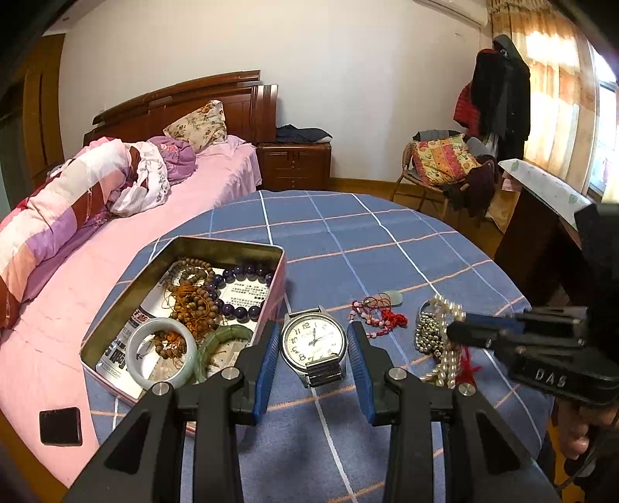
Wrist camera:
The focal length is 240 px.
camera distance point (203, 161) minus point (479, 346): 110.5 centimetres
distance camera to point (326, 132): 167.6 centimetres
point (222, 201) depth: 91.4 centimetres
